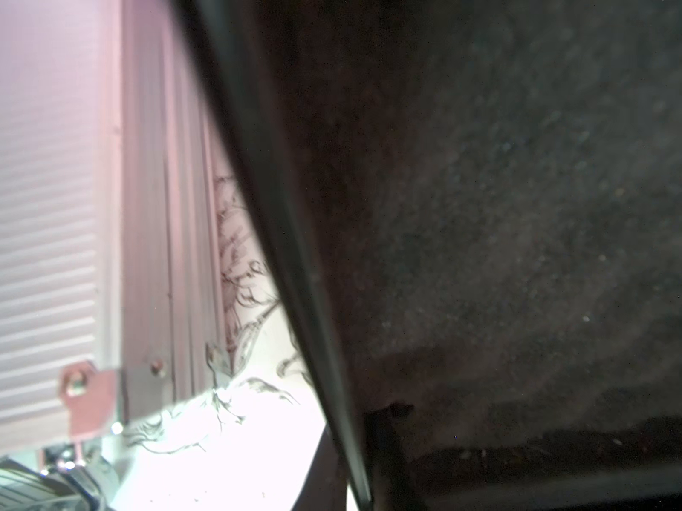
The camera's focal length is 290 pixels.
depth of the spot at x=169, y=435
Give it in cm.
Approximately 14 cm.

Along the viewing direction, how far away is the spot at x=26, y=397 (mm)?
Approximately 88 mm.

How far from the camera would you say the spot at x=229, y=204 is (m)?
0.16 m from the camera.

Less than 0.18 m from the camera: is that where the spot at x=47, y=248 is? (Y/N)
Y

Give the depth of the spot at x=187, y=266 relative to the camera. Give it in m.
Depth: 0.13 m.

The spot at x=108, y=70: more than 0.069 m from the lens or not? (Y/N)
Y

